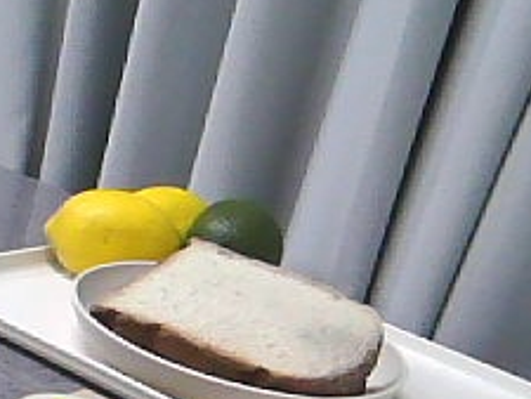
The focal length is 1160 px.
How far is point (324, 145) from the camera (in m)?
0.873
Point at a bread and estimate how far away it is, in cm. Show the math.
Pixel: (213, 310)
Edges: (134, 281), (372, 366)
Size in pixels = √((372 − 134)² + (366 − 281)²) = 253 px
Actual size ≈ 13.8 cm
Depth = focal length × actual size ÷ size in pixels = 1160 × 13.8 ÷ 253 = 63.3 cm
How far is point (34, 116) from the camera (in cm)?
106.6
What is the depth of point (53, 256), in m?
0.787
